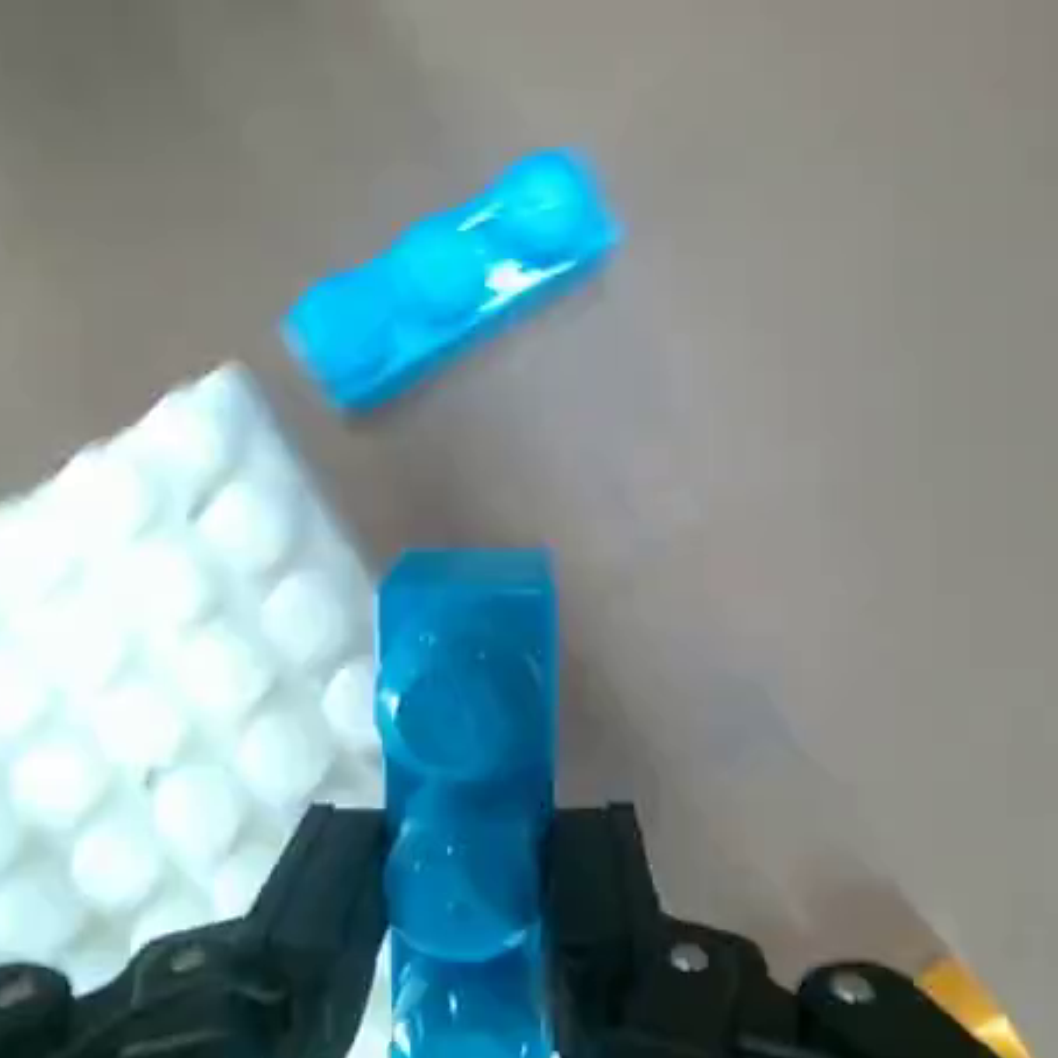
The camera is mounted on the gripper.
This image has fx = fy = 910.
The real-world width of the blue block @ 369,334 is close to 3.6 cm.
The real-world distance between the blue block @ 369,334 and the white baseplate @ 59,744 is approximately 15.7 cm.
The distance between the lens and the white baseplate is 27.4 cm.
